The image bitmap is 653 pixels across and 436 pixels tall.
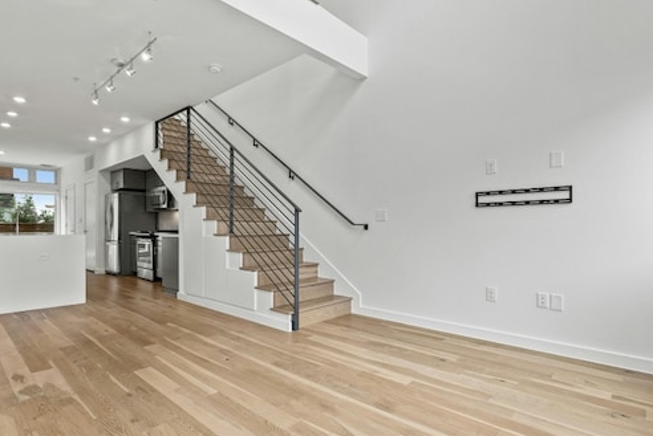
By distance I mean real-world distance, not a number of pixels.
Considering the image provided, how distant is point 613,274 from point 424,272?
1435 millimetres

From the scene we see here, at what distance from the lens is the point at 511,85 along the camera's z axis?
323cm

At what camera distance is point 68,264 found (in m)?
4.48

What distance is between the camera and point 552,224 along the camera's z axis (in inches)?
119

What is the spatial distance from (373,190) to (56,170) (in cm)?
965

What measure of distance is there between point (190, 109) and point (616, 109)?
4614 mm

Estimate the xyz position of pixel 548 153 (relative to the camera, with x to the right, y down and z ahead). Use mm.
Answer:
(1707, -497, 3031)

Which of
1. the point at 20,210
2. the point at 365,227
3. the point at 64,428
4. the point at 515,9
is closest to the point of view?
the point at 64,428

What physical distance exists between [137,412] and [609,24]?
3912 millimetres

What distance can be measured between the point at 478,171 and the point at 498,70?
2.77ft

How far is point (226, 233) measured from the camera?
4.34 m

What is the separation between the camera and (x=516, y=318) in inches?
125

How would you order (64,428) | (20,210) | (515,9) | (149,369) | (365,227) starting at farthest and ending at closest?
1. (20,210)
2. (365,227)
3. (515,9)
4. (149,369)
5. (64,428)

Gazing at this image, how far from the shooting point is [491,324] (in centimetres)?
330

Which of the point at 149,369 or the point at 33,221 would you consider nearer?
the point at 149,369

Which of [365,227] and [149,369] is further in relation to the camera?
[365,227]

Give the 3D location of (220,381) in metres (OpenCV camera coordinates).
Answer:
(-0.67, 1.03, 2.30)

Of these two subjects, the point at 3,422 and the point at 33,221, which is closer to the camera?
the point at 3,422

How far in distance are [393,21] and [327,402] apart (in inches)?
144

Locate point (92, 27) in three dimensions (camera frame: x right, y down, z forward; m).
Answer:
(-1.90, -1.54, 2.98)

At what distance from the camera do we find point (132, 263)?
7085 mm

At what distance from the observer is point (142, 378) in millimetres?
2303

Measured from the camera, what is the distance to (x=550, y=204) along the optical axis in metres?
3.02
